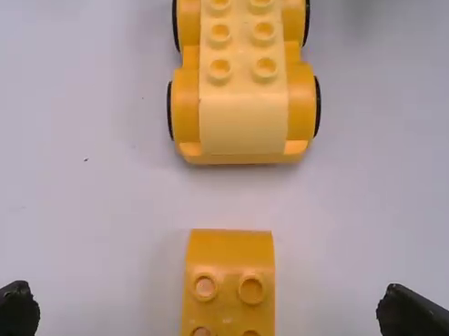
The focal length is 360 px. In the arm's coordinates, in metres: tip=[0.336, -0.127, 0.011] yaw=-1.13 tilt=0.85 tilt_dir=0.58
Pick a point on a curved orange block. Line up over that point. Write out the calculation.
Curved orange block: pixel (229, 308)
Spot straight below the gripper: (217, 305)
Gap right in the picture ≈ 0.003 m
Gap up in the picture ≈ -0.001 m
Picture right, in the arm's axes = (cos(yaw), sin(yaw)) = (cos(-1.13), sin(-1.13)) = (0.427, -0.904)
Picture up, in the arm's axes = (-sin(yaw), cos(yaw)) = (0.904, 0.427)
Move = gap right × picture right + gap up × picture up = 0.003 × (0.427, -0.904) + (-0.001) × (0.904, 0.427) = (0.000, -0.003) m
Goal = tip + move = (0.336, -0.127) + (0.000, -0.003) = (0.336, -0.130) m
Distance to move = √(0.000² + (-0.003)²) = 0.003 m
Lined up to begin with (within 0.02 m)? 0.003 < 0.02, so yes
